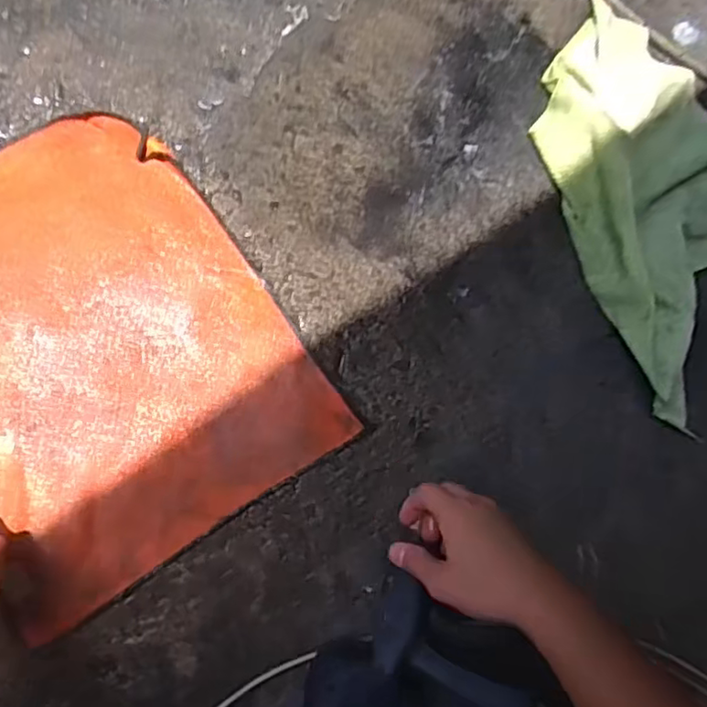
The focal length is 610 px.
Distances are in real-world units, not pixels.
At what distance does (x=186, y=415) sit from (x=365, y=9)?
46.6 cm

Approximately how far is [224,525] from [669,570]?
47.8cm

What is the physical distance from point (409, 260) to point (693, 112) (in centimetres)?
36.4

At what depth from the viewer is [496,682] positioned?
510 millimetres

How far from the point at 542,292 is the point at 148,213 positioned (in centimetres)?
41.1

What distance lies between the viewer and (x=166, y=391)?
1.895 feet

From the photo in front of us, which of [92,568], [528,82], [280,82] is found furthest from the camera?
[528,82]

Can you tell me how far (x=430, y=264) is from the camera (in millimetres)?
664

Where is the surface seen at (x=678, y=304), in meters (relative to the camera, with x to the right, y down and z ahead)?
(0.324, -0.045, 0.672)

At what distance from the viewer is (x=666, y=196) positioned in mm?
711

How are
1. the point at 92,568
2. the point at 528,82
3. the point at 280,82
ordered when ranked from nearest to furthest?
1. the point at 92,568
2. the point at 280,82
3. the point at 528,82

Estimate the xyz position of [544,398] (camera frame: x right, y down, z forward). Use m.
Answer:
(0.196, 0.050, 0.664)

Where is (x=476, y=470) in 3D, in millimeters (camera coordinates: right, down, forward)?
(125, 124, 646)

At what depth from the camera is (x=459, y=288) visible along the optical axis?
668 millimetres

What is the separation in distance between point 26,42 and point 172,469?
441 mm

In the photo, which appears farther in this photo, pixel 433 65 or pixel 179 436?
pixel 433 65

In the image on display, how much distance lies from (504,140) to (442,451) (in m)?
0.340

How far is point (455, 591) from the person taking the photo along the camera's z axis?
458mm

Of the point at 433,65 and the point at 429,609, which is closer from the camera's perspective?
the point at 429,609

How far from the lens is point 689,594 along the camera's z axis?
668 millimetres

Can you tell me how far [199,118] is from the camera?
0.633 m

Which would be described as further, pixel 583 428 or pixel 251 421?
pixel 583 428

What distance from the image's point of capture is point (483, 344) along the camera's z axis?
661mm
